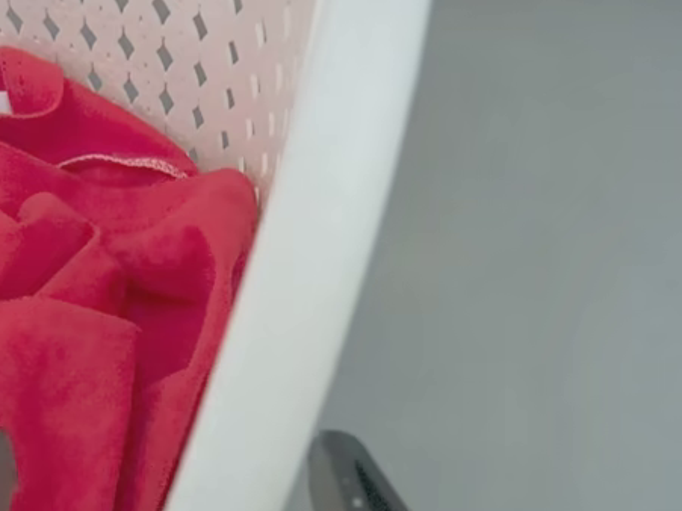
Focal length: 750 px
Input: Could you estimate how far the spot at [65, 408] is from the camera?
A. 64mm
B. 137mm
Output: B
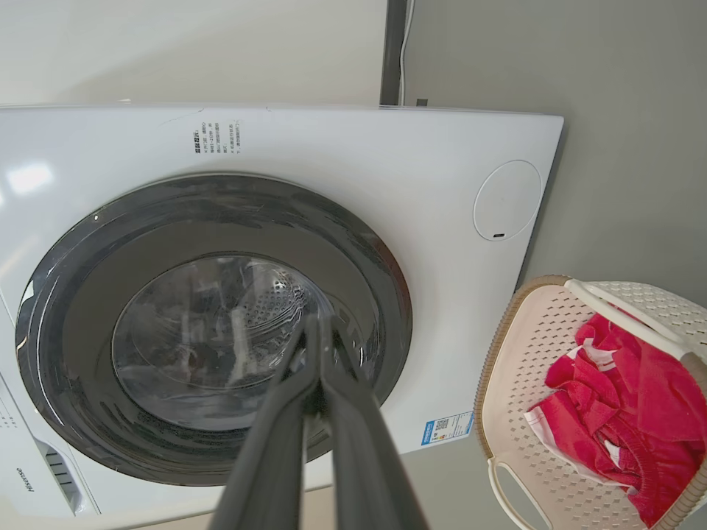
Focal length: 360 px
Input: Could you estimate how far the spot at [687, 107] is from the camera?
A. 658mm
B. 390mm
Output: B
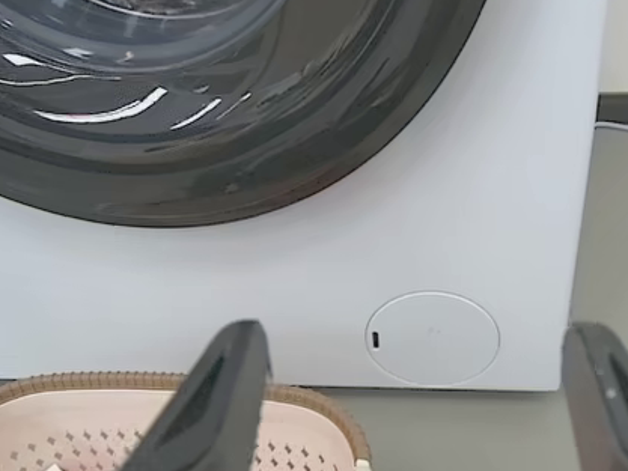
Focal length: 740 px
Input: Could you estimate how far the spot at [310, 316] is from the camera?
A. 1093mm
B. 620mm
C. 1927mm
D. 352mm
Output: B
